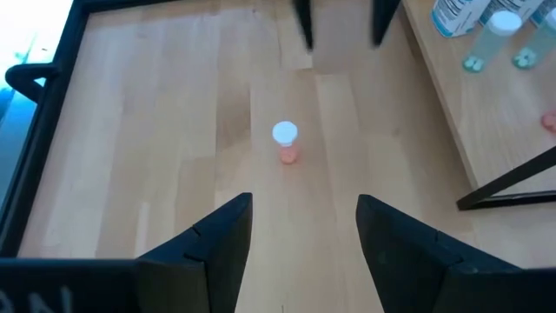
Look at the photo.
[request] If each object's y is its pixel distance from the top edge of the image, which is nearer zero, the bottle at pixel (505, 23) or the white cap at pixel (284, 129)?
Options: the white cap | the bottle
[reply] the bottle
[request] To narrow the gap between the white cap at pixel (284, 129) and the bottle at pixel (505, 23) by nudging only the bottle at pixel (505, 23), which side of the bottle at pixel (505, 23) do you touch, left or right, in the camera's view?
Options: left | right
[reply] right
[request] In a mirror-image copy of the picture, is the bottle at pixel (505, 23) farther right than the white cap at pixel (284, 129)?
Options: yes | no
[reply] no
